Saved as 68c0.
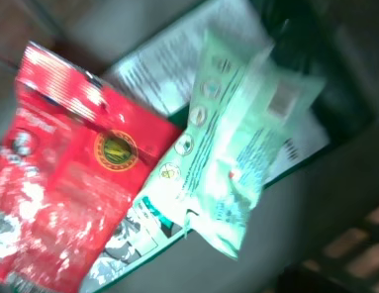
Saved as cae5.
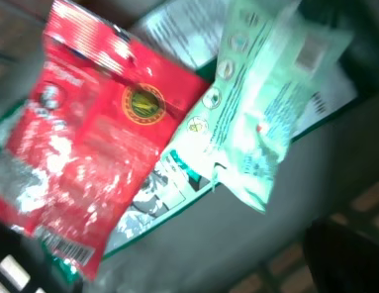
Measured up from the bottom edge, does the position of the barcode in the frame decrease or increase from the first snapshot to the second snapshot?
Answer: increase
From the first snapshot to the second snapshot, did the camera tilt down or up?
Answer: down
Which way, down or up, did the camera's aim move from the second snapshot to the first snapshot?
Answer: up
